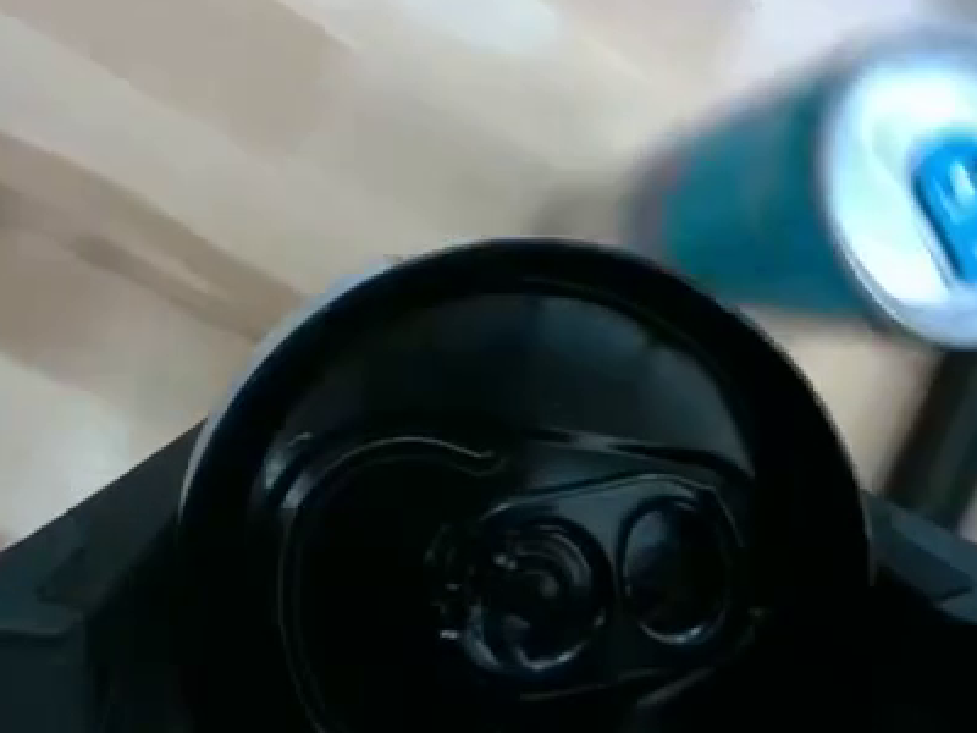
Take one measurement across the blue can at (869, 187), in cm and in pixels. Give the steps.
True span: about 4.6 cm
Edges: (843, 315), (901, 37)
Span in pixels = sqrt((901 - 843)^2 + (315 - 37)^2) = 284 px
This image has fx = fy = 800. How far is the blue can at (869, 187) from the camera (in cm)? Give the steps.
Depth = focal length * true span / span in pixels = 800 * 4.6 / 284 = 13.0 cm
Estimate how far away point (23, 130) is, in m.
0.23
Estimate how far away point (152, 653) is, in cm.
7.1
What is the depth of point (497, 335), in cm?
8.1
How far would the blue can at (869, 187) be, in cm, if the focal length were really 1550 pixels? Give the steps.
Depth = focal length * true span / span in pixels = 1550 * 4.6 / 284 = 25.1 cm
